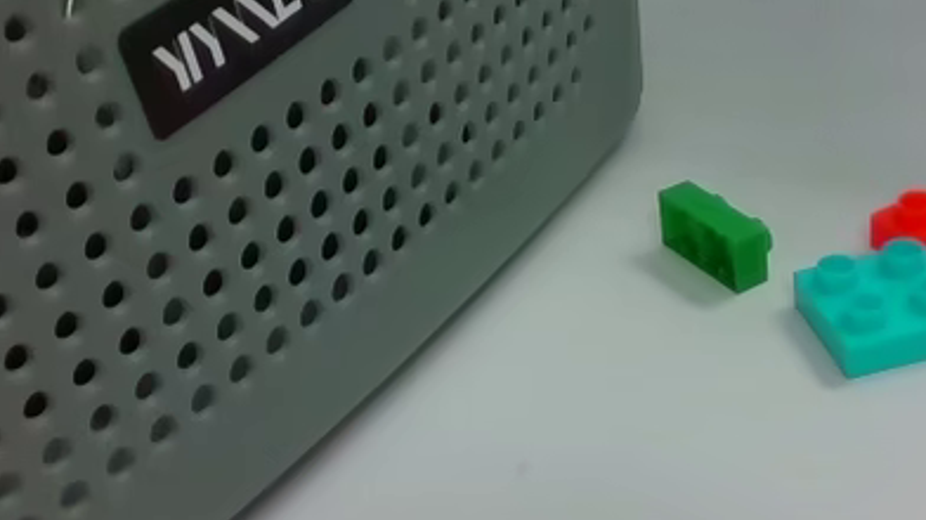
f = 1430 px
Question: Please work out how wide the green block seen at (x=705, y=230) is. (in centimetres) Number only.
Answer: 1.8

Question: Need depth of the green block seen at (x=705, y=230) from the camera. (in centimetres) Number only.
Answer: 35.0

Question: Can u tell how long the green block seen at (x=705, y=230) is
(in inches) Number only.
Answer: 1.3

